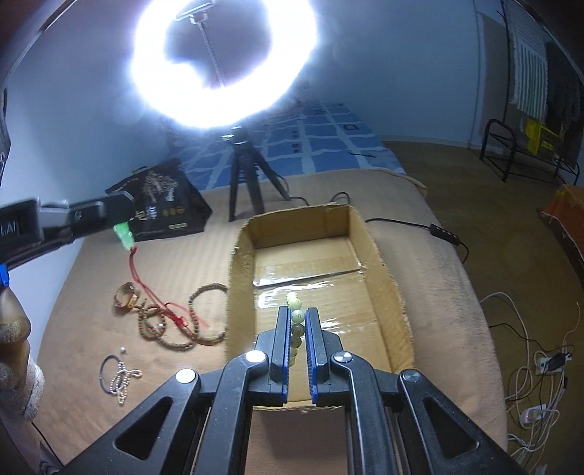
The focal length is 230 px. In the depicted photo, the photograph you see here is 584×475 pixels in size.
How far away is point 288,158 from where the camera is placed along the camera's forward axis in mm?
644

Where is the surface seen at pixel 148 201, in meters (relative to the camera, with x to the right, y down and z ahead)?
(-0.317, -0.115, 0.404)

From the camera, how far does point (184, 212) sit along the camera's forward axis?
0.410 metres

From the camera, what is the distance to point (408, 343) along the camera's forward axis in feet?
0.589

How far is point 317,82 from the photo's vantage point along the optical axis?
3.868 feet

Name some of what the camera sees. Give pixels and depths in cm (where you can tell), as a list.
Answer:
- pale green bead bracelet (296, 318)
- ring light tripod (248, 183)
- red-gold bangle (126, 296)
- tan blanket (91, 292)
- pendant (123, 236): 11.0 cm
- box (365, 235): 28.7 cm

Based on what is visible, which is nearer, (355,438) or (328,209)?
(355,438)

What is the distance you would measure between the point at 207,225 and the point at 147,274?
0.542 ft

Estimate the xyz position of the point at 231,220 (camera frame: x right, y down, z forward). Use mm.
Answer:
(-129, -68, 446)

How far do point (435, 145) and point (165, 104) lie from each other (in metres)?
1.857

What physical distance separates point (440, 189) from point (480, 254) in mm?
477

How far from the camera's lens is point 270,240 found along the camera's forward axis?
0.362 metres

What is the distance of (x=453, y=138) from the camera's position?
1336 mm

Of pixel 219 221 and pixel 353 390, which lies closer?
pixel 353 390

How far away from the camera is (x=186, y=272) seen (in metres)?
0.368

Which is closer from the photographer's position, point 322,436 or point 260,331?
point 322,436

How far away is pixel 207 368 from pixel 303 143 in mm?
728

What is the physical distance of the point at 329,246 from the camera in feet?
1.152
